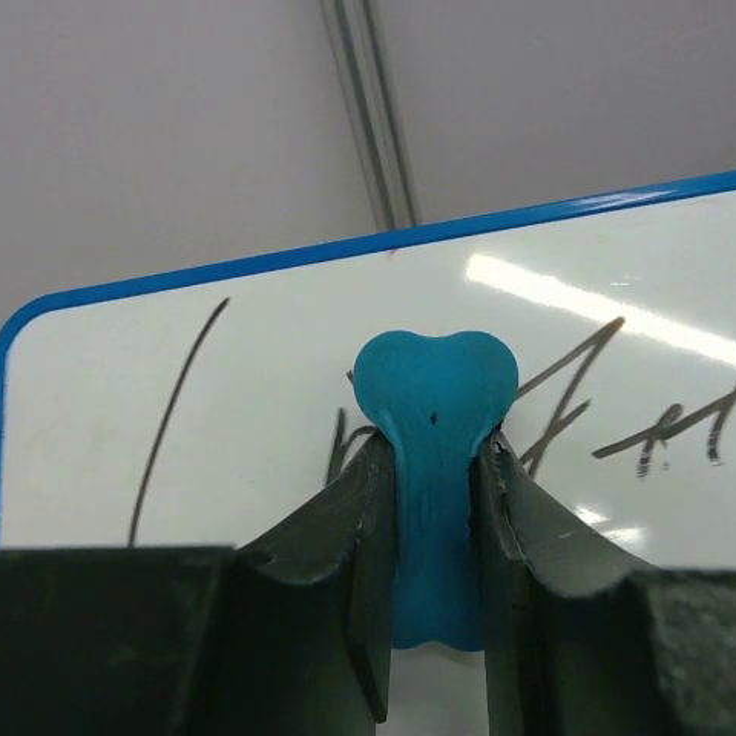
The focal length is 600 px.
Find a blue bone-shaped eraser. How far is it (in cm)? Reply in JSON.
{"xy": [434, 394], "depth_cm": 12.5}
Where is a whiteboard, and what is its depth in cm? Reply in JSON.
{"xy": [724, 267], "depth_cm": 16.6}
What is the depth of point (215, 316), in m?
0.181
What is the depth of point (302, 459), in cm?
16.9
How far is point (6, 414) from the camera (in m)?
0.183
